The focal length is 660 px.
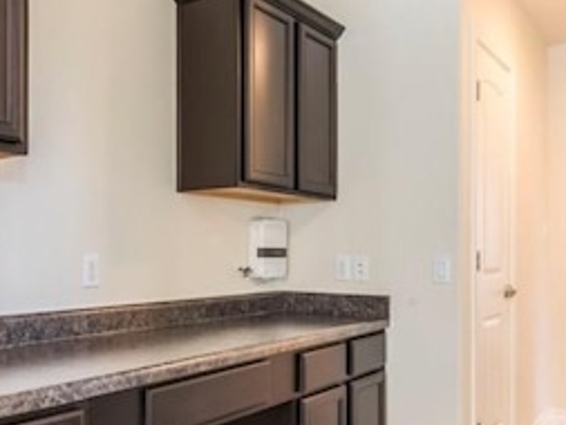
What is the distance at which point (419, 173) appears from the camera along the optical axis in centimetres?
305

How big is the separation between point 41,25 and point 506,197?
2.55 meters

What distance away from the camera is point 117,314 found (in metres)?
2.41

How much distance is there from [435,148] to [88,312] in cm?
167

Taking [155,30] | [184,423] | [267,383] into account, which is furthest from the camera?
[155,30]

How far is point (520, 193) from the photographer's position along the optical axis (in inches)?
155

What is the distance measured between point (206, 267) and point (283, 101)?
31.5 inches

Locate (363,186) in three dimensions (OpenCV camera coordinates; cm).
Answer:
(37, -12, 320)

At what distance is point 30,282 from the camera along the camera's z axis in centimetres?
211

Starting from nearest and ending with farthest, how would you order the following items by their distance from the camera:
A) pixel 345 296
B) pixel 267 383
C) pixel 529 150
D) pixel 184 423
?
pixel 184 423 < pixel 267 383 < pixel 345 296 < pixel 529 150

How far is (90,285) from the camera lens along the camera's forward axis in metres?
2.33

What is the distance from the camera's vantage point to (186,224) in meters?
2.82

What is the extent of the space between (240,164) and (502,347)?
1878 millimetres

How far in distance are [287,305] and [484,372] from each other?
3.30 ft

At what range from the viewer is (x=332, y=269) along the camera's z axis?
3.26 metres

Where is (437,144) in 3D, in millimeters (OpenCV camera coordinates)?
(673, -296, 3012)

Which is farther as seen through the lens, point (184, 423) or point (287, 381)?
point (287, 381)

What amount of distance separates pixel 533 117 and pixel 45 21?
123 inches

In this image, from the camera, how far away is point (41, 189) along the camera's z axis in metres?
2.17

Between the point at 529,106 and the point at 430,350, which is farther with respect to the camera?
the point at 529,106

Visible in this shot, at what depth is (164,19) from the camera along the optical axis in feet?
9.05

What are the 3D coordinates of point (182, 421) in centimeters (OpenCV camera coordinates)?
(-30, 62, 189)

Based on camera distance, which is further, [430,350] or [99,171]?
[430,350]
